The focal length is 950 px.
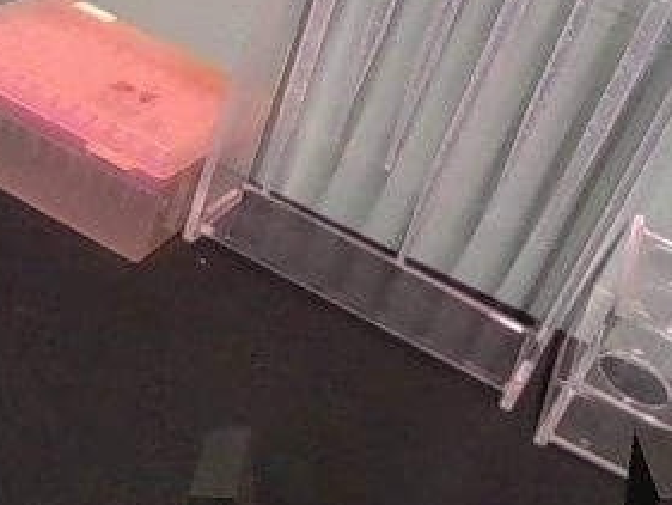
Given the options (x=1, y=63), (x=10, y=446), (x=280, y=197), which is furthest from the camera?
(x=280, y=197)

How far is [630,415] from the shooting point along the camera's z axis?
370 millimetres

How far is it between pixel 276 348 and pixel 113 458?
8.4cm

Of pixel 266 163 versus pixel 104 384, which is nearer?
pixel 104 384

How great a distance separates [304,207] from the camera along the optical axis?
456 mm

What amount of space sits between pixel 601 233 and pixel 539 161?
47 mm

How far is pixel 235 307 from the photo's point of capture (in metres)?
0.381

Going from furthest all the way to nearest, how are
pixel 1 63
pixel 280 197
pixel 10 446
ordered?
pixel 280 197 > pixel 1 63 > pixel 10 446

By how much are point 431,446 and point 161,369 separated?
0.101m

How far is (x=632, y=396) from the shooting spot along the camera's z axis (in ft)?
1.209

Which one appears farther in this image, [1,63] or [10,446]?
[1,63]

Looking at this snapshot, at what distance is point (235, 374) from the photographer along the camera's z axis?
0.351 meters

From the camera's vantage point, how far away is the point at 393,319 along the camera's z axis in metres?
0.405

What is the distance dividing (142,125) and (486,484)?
0.187 metres

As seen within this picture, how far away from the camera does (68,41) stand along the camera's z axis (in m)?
0.402

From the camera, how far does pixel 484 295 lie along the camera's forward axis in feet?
1.442

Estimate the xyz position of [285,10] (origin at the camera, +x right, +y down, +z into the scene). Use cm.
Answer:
(-2.2, -10.5, 40.2)

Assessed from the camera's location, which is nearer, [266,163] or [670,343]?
[670,343]

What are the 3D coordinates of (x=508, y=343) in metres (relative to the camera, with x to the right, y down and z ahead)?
(0.076, 0.039, 0.415)

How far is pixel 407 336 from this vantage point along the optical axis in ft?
1.307

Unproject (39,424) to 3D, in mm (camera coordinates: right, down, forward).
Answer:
(-91, 53, 305)

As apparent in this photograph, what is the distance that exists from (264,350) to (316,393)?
0.088 ft

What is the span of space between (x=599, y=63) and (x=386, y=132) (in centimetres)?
10.1
